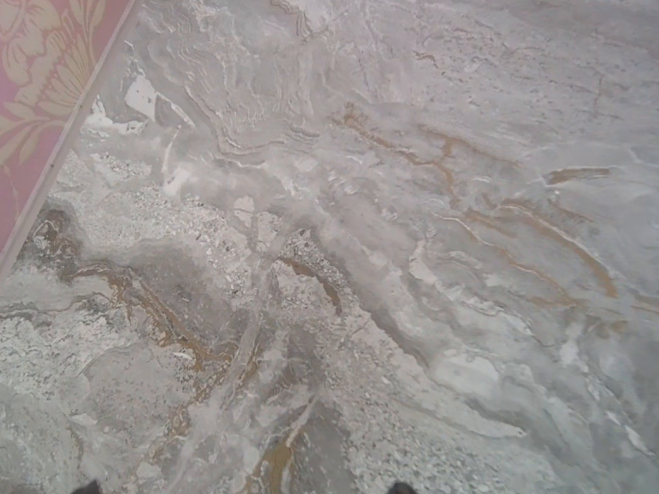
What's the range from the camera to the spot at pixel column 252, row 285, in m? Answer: 0.206 meters.
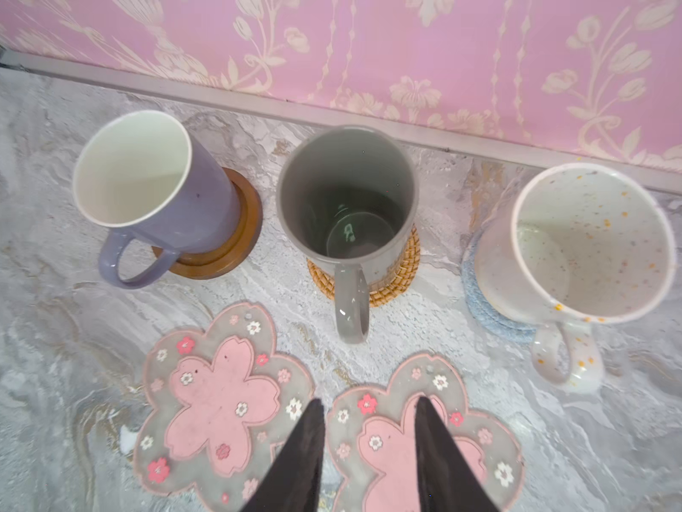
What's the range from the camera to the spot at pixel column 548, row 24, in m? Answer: 0.190 meters.
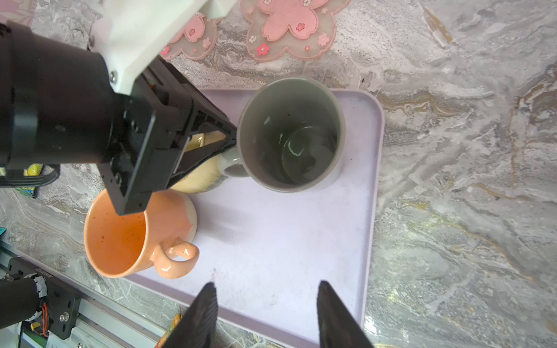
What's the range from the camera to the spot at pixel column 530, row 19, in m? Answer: 0.227 meters.
